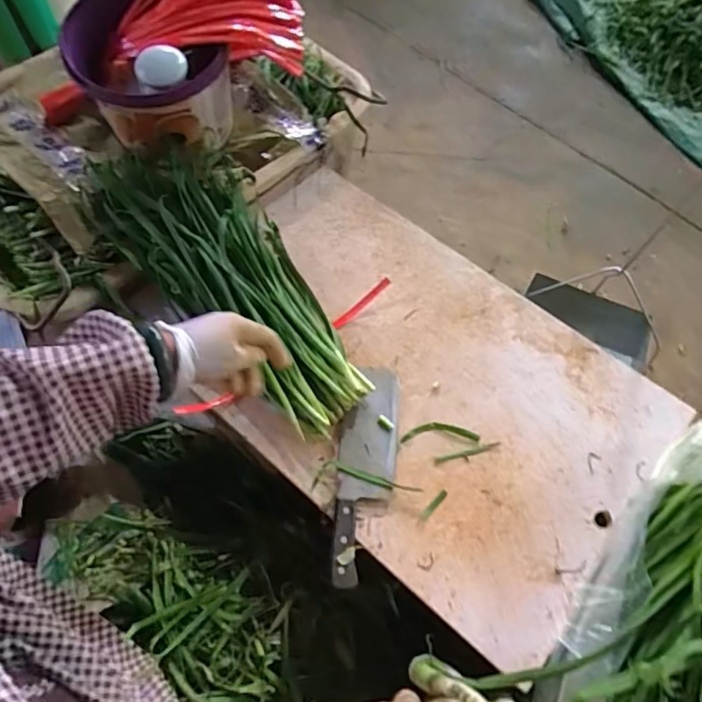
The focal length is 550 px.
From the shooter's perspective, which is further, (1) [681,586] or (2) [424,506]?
(2) [424,506]

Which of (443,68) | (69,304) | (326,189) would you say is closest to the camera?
(69,304)

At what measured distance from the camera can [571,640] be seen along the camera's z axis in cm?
54.6

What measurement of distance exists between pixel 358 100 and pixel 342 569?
0.700m

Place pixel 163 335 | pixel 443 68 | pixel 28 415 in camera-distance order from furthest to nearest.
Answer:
pixel 443 68, pixel 163 335, pixel 28 415

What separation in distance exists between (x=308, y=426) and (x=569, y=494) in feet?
1.048

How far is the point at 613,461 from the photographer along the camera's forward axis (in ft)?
2.199

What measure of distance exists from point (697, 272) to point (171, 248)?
1.082m

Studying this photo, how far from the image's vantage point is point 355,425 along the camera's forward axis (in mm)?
681

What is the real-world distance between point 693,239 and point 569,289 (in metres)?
0.382

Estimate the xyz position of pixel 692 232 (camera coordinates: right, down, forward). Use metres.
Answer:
(0.756, -0.262, 1.223)

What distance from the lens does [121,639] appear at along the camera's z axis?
1.999ft

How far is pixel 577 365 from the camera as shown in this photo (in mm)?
728

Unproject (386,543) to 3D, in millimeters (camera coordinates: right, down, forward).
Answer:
(40, 216, 620)

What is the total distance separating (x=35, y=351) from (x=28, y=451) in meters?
0.077

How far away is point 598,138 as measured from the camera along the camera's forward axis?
1.326 meters

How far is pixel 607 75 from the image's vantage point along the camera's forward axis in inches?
56.06

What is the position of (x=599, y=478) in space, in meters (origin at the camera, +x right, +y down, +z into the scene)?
(0.297, 0.152, 0.660)

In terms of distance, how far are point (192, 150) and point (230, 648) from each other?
0.651m

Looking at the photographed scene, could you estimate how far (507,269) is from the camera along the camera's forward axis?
1156mm

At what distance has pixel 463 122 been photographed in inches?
52.54

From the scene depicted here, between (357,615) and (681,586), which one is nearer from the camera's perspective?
(681,586)

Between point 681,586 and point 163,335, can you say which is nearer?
point 163,335
